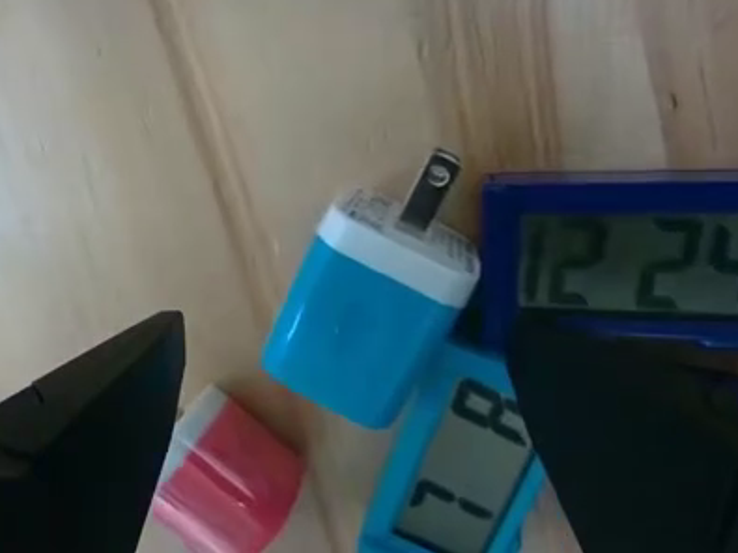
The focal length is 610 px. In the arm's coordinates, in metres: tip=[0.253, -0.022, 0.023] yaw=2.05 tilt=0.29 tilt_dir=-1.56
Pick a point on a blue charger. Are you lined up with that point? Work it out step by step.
Blue charger: pixel (367, 312)
Where the gripper would land: (357, 314)
Offset right in the image ≈ 0.002 m
Offset up in the image ≈ 0.000 m
Image right, in the arm's axes = (cos(yaw), sin(yaw)) = (cos(2.05), sin(2.05)) = (-0.461, 0.887)
Image up, in the arm's axes = (-sin(yaw), cos(yaw)) = (-0.887, -0.461)
Move = offset right × image right + offset up × image up = 0.002 × (-0.461, 0.887) + 0.000 × (-0.887, -0.461) = (-0.001, 0.002) m
Target = tip + move = (0.253, -0.022) + (-0.001, 0.002) = (0.252, -0.020) m
Distance to move = √((-0.001)² + 0.002²) = 0.002 m
Lined up (within 0.02 m)? 0.002 < 0.02, so yes
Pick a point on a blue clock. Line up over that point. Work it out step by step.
Blue clock: pixel (652, 264)
Where the gripper would land: (357, 314)
Offset right in the image ≈ 0.056 m
Offset up in the image ≈ 0.009 m
Image right, in the arm's axes = (cos(yaw), sin(yaw)) = (cos(2.05), sin(2.05)) = (-0.461, 0.887)
Image up, in the arm's axes = (-sin(yaw), cos(yaw)) = (-0.887, -0.461)
Move = offset right × image right + offset up × image up = 0.056 × (-0.461, 0.887) + 0.009 × (-0.887, -0.461) = (-0.034, 0.046) m
Target = tip + move = (0.253, -0.022) + (-0.034, 0.046) = (0.219, 0.024) m
Distance to move = √((-0.034)² + 0.046²) = 0.057 m
Lined up already (within 0.02 m)? 0.057 ≥ 0.02, so no
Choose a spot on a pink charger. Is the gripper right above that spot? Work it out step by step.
Pink charger: pixel (232, 481)
Where the gripper would land: (357, 314)
Offset right in the image ≈ -0.030 m
Offset up in the image ≈ -0.046 m
Image right, in the arm's axes = (cos(yaw), sin(yaw)) = (cos(2.05), sin(2.05)) = (-0.461, 0.887)
Image up, in the arm's axes = (-sin(yaw), cos(yaw)) = (-0.887, -0.461)
Move = offset right × image right + offset up × image up = -0.030 × (-0.461, 0.887) + (-0.046) × (-0.887, -0.461) = (0.055, -0.005) m
Target = tip + move = (0.253, -0.022) + (0.055, -0.005) = (0.308, -0.027) m
Distance to move = √(0.055² + (-0.005)²) = 0.055 m
Lined up (within 0.02 m)? 0.055 ≥ 0.02, so no
